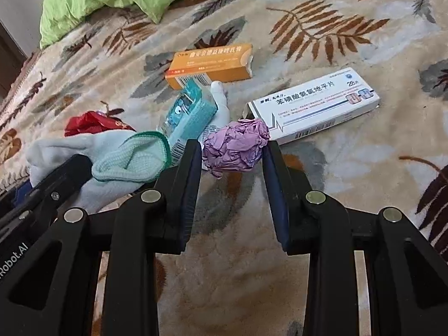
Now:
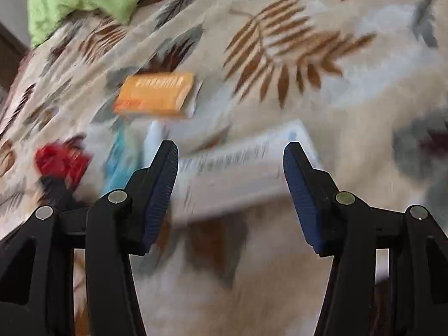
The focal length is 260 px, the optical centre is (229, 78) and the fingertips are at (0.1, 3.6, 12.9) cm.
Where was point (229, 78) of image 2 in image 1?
[278, 51]
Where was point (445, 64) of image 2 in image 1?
[443, 33]
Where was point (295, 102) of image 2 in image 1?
[340, 60]
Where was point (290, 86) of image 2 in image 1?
[335, 50]
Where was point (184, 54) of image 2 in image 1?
[229, 38]
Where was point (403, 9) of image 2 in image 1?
[406, 4]
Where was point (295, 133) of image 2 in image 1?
[350, 75]
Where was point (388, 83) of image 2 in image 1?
[406, 45]
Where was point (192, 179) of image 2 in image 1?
[274, 109]
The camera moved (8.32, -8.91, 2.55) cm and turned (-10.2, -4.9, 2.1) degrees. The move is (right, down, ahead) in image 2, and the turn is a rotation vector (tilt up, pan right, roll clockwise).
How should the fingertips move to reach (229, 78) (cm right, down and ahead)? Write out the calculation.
Match in image 1: (278, 51)
Lens distortion: small
Corrected for the turn = (278, 51) rotated by (10.2, 4.9, -2.1) degrees = (302, -1)
Shift in y = -1 - 78 = -79 px
Pixels from centre = -1 - 78 = -79 px
Depth = (focal length * move down - pixels from centre * move ahead) / shift = (260 * (-8.91) - (-79) * 2.55) / (-79) = (-2316.6 - (-201.45)) / (-79) = -2115.15 / (-79) = 26.8 cm
Right of the camera = (x - centre x) * depth / focal length = (229 - 229) * 26.8 / 260 = 0.0 cm
Down from the camera = (y - centre y) * depth / focal length = (78 - 78) * 26.8 / 260 = 0.0 cm
Offset = (right, down, depth) - fingertips = (0.0, 0.0, 26.8) - (0.1, 3.6, 12.9) = (-0.1, -3.6, 13.9) cm
Is that point where the fingertips would close? no
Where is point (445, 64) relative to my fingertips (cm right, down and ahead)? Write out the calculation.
Match in image 1: (443, 33)
Lens distortion: too large to triangulate
Depth by eye ~ 16.6 cm
Right of the camera ~ 18.6 cm
Down from the camera ~ -1.2 cm
Offset = (right, down, depth) - fingertips = (18.6, -1.2, 16.6) - (0.1, 3.6, 12.9) = (18.5, -4.8, 3.7) cm
Is that point where the fingertips would close? no
